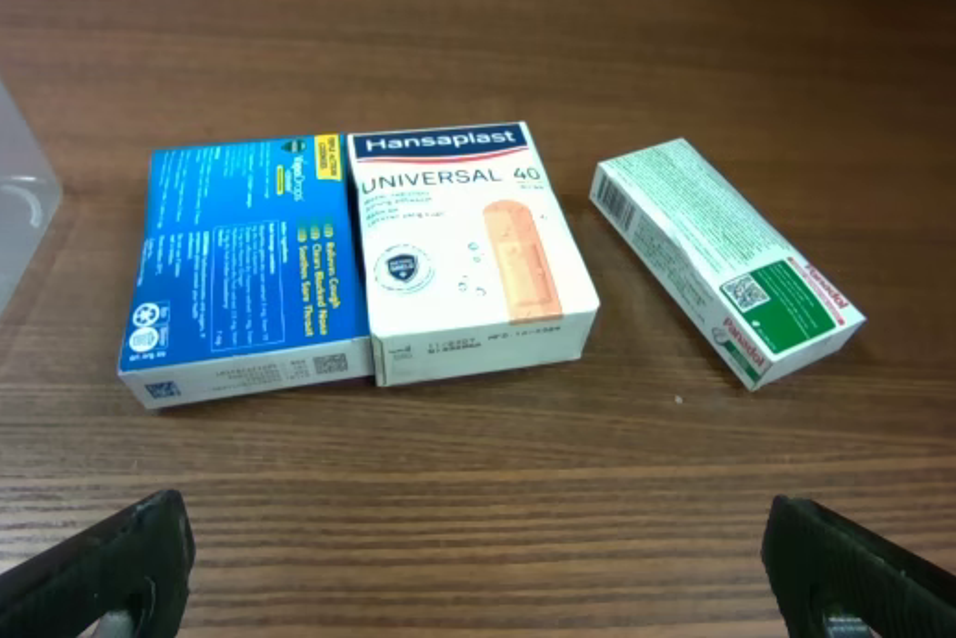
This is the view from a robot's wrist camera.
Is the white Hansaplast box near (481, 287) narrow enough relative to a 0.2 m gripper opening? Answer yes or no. yes
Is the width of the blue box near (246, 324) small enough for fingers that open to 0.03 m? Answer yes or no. no
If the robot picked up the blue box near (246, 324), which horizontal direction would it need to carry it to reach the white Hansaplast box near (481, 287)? right
